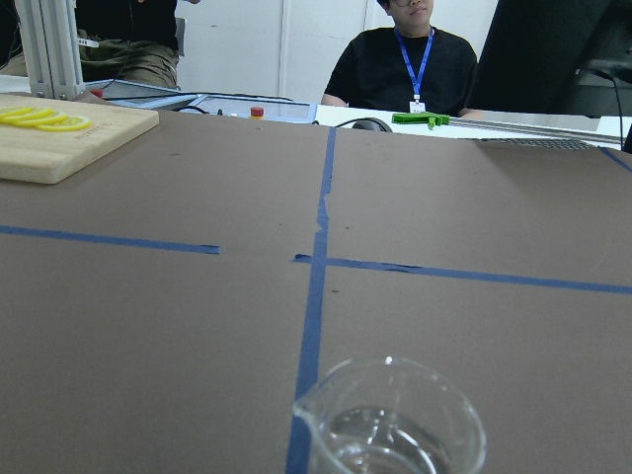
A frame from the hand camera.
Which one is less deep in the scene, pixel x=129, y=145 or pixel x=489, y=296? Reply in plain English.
It's pixel x=489, y=296.
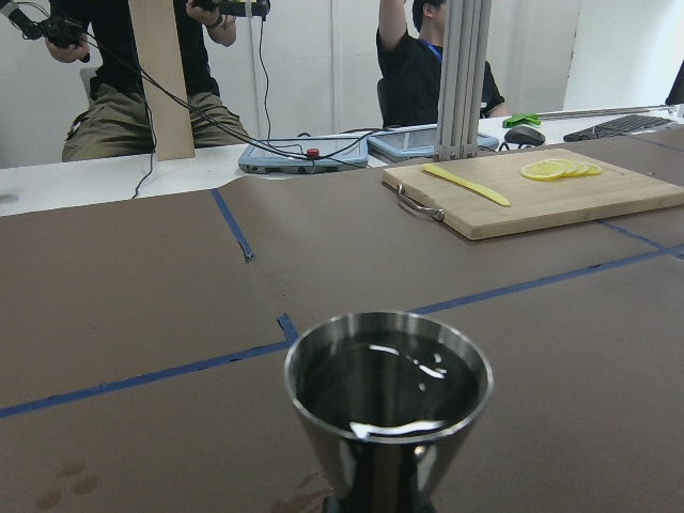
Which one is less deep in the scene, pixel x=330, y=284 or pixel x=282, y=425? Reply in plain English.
It's pixel x=282, y=425.
